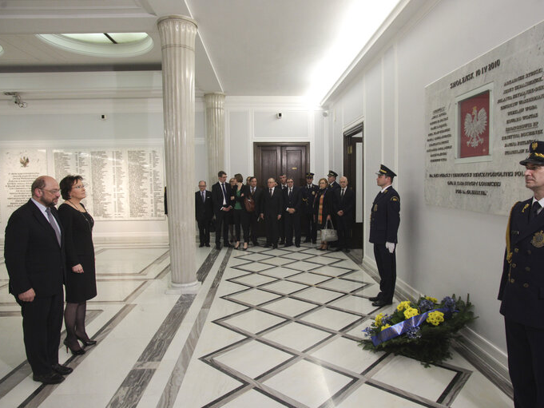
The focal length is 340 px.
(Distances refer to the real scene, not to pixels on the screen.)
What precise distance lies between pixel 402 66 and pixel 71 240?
13.3 feet

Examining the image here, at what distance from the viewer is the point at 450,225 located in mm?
3116

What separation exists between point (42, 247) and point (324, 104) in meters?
7.33

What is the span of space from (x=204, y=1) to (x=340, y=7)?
171 centimetres

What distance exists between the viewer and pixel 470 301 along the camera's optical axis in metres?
2.83

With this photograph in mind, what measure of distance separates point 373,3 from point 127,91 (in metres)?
5.70

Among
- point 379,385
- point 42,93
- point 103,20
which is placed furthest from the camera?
point 42,93

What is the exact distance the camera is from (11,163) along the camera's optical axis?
8.56m

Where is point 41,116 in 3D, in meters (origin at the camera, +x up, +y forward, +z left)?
(2.18, 8.51, 5.76)

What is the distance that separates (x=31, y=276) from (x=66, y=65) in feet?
21.8

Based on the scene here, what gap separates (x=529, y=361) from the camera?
1.79 metres

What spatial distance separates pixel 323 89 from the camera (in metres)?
8.14

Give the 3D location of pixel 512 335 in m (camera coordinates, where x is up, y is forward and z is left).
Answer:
(-0.72, 1.83, -1.32)

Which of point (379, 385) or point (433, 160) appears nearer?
point (379, 385)

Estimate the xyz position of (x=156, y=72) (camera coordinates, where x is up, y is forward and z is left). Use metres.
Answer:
(2.91, 7.47, 2.54)

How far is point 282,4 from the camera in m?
4.20

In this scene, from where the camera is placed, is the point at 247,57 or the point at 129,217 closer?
the point at 247,57

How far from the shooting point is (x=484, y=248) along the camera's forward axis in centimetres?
262

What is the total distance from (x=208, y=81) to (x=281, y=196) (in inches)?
115

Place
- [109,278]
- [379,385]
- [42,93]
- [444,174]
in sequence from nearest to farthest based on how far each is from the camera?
[379,385] < [444,174] < [109,278] < [42,93]

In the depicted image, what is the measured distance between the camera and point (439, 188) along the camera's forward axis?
3.25 m

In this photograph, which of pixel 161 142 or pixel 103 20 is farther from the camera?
pixel 161 142

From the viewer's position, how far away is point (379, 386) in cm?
234
